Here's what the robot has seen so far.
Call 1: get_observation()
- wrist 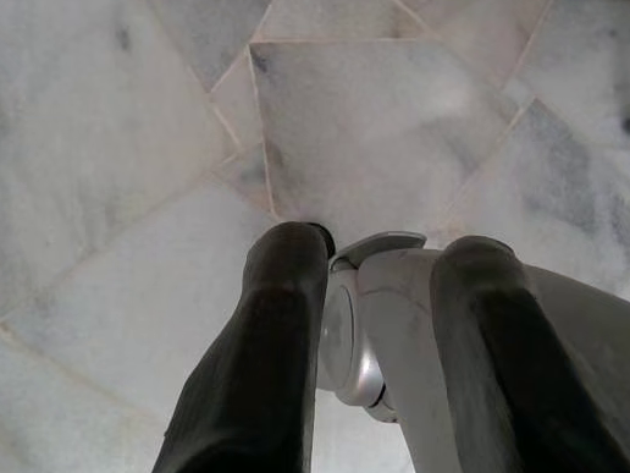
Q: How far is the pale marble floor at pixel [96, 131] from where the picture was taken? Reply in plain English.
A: Maybe 61.6 centimetres.
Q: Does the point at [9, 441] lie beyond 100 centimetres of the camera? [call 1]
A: No.
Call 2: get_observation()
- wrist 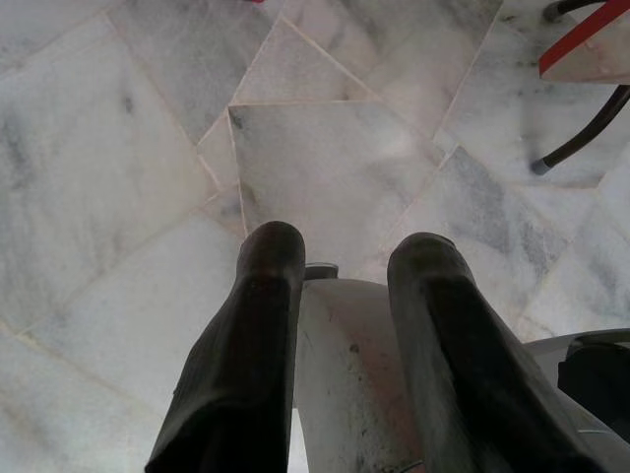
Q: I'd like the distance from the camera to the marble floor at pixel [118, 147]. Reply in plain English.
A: Approximately 60.8 centimetres.
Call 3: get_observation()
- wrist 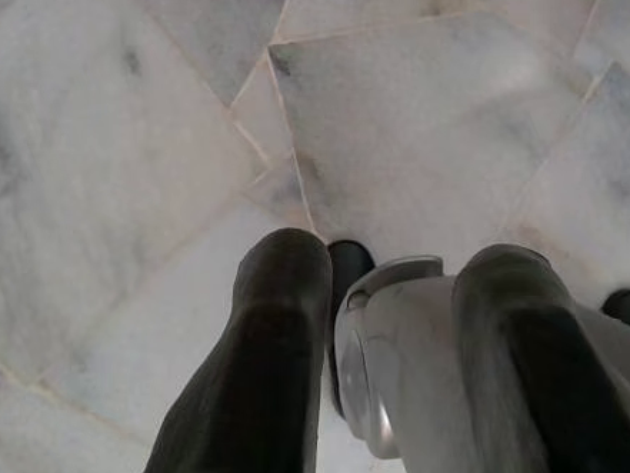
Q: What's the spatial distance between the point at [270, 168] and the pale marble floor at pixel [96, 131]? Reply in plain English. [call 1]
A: I get 21.2 centimetres.
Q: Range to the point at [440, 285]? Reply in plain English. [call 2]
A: The depth is 7.6 centimetres.
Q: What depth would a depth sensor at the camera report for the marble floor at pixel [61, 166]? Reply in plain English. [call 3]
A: Depth: 65.5 centimetres.
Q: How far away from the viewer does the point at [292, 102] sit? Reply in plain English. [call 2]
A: Estimated at 64.5 centimetres.
